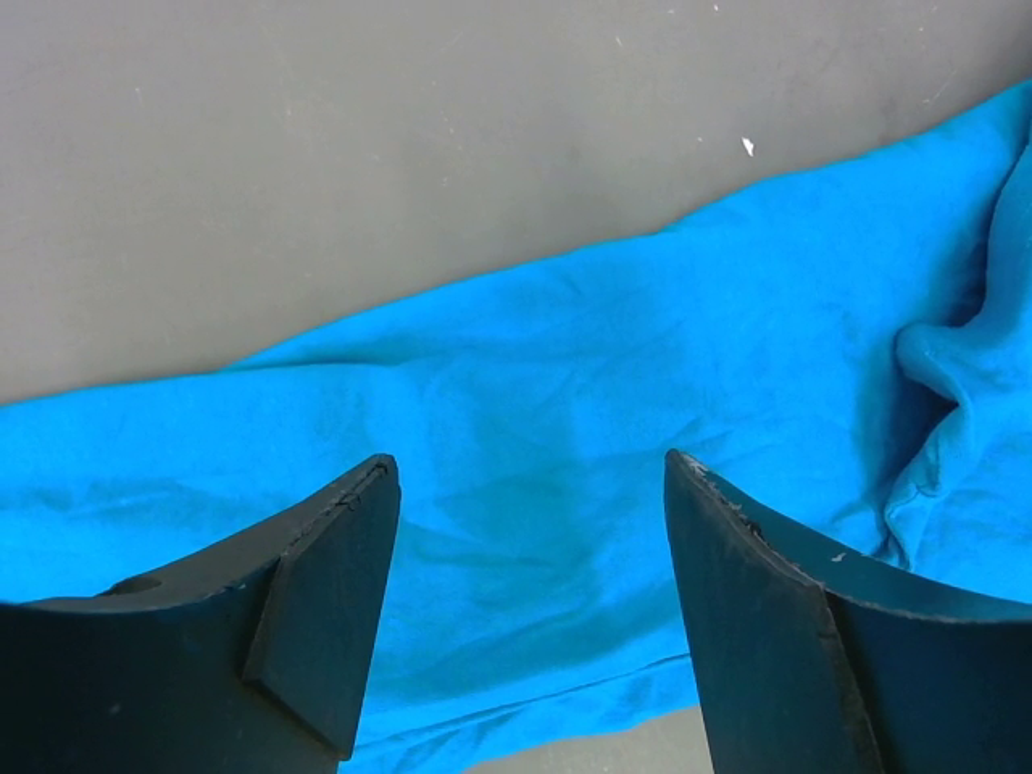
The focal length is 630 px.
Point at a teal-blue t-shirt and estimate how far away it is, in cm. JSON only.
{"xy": [678, 357], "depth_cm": 20.1}
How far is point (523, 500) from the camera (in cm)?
19.4
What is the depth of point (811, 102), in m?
0.221
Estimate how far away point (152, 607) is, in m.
0.059
